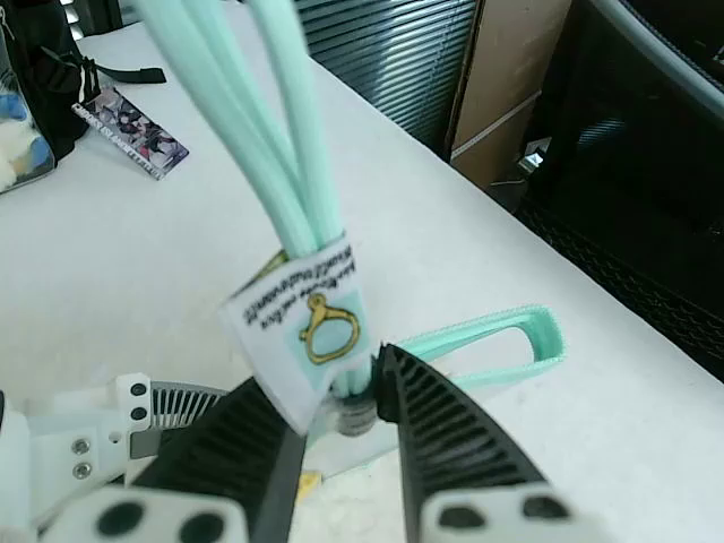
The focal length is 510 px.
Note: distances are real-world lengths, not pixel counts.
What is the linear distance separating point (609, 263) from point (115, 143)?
0.60m

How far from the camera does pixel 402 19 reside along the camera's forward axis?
39.67 inches

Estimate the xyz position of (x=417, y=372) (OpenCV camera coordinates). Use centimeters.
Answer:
(1.1, 2.5, 12.4)

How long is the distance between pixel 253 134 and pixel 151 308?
383 mm

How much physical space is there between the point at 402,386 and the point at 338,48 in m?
0.94

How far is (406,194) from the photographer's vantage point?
55.6 cm

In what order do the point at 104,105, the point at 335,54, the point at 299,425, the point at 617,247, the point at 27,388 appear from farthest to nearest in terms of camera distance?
1. the point at 335,54
2. the point at 617,247
3. the point at 104,105
4. the point at 27,388
5. the point at 299,425

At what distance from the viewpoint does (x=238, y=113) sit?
0.08m

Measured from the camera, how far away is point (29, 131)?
1.459 ft

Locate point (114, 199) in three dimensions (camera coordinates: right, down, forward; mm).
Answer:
(-245, -69, 487)

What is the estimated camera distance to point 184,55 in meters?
0.08

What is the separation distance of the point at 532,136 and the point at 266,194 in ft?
5.51

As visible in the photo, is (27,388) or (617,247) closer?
(27,388)

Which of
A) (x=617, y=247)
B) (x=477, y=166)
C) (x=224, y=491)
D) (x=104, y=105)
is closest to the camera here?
(x=224, y=491)

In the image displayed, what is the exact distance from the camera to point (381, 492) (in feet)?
1.22

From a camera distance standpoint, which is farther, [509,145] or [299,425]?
[509,145]

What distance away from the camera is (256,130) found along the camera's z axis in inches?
3.42

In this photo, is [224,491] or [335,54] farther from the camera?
[335,54]

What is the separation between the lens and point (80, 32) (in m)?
0.63

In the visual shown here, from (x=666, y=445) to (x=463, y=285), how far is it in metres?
0.22

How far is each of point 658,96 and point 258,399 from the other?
0.49 meters

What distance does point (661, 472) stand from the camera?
1.366 ft

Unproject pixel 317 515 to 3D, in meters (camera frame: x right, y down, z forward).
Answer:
(-0.039, 0.169, 0.355)
